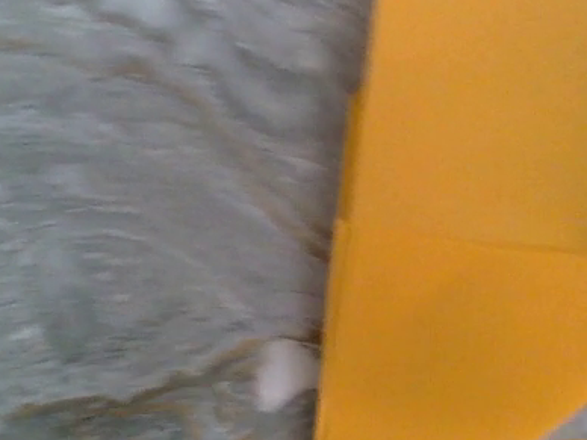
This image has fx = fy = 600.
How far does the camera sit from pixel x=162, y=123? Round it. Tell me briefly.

Approximately 16 centimetres.

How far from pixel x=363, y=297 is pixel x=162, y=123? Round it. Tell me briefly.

Around 7 centimetres.

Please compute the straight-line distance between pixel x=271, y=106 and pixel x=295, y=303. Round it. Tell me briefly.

Approximately 6 centimetres.

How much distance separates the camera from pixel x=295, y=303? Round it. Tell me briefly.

Around 16 centimetres.

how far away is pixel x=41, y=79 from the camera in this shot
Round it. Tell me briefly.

Pixel x=41, y=79 sits about 16 centimetres away.

